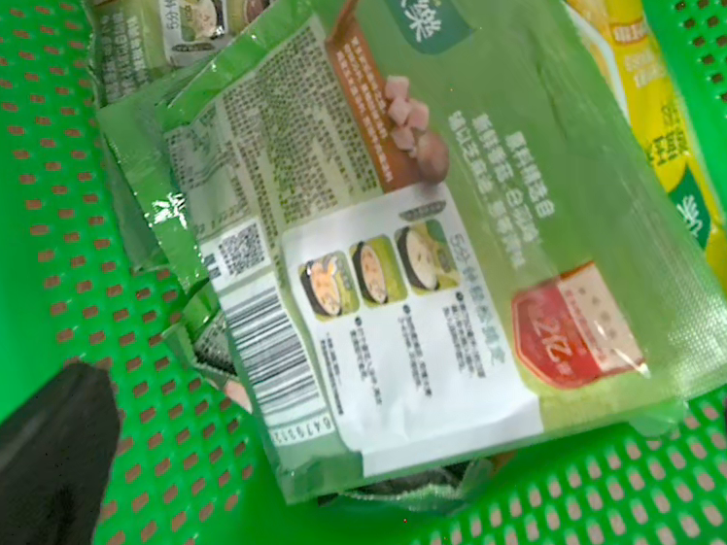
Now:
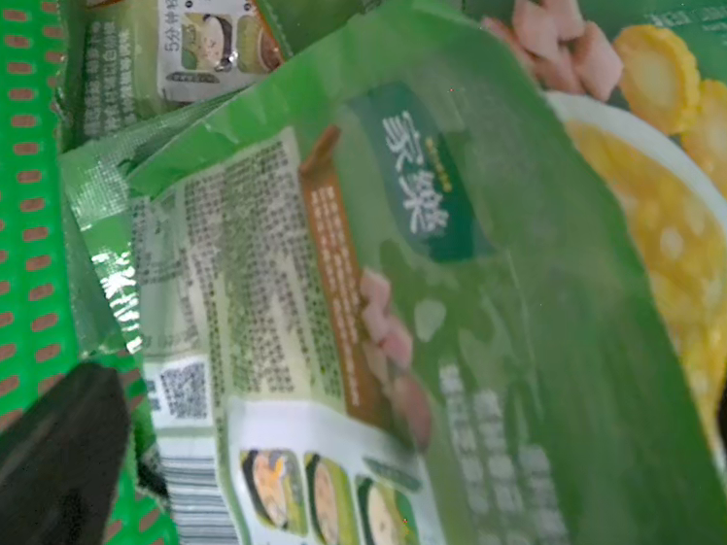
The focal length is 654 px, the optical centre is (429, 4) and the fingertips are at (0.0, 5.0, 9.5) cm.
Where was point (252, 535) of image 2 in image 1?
[312, 333]
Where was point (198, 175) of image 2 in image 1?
[233, 85]
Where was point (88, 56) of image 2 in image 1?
[103, 42]
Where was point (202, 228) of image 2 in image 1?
[243, 121]
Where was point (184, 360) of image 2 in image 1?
[238, 227]
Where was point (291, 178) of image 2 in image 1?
[319, 50]
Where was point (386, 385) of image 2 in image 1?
[412, 149]
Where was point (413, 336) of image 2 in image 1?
[429, 105]
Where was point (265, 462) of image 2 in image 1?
[319, 269]
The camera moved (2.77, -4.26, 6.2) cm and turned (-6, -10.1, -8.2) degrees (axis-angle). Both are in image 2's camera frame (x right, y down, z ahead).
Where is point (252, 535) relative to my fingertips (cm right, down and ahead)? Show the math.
In image 1: (312, 333)
Lens distortion: small
Without the rotation = (312, 333) rotated by (6, 10.1, 8.2) degrees = (393, 235)
Disparity in y = 235 − 535 = -300 px
Pixels from centre = 235 − 4 = 231 px
Depth = (focal length × move down − pixels from centre × move ahead) / disparity = (654 × (-4.26) − 231 × 6.2) / (-300) = (-2786.04 − 1432.2) / (-300) = -4218.24 / (-300) = 14.1 cm
Right of the camera ≈ -3.8 cm
Down from the camera ≈ 10.7 cm
From the fingertips = (right, down, depth) − fingertips = (-3.8, 10.7, 14.1) − (0.0, 5.0, 9.5) = (-3.8, 5.7, 4.6) cm
Between the fingers? no
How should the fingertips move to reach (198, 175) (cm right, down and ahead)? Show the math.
In image 1: (233, 85)
Lens distortion: small
Without the rotation = (233, 85) rotated by (6, 10.1, 8.2) degrees = (350, -5)
Disparity in y = -5 − 175 = -180 px
Pixels from centre = -5 − 4 = -9 px
Depth = (focal length × move down − pixels from centre × move ahead) / disparity = (654 × (-4.26) − (-9) × 6.2) / (-180) = (-2786.04 − (-55.8)) / (-180) = -2730.24 / (-180) = 15.2 cm
Right of the camera ≈ -5.3 cm
Down from the camera ≈ 3.7 cm
From the fingertips = (right, down, depth) − fingertips = (-5.3, 3.7, 15.2) − (0.0, 5.0, 9.5) = (-5.3, -1.3, 5.7) cm
Between the fingers? no
